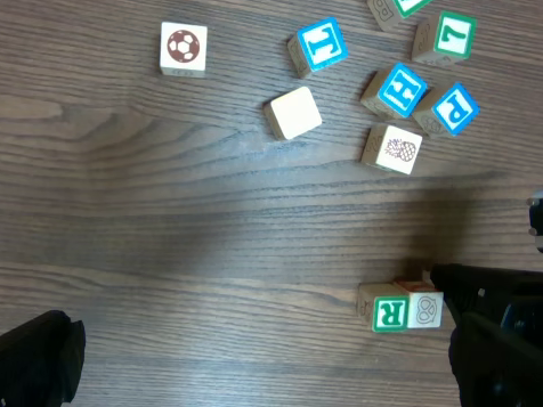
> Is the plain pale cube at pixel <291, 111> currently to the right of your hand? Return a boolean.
True
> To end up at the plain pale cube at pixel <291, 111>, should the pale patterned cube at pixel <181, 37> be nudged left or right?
right
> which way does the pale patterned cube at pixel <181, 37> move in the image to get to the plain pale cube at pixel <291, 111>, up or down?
down
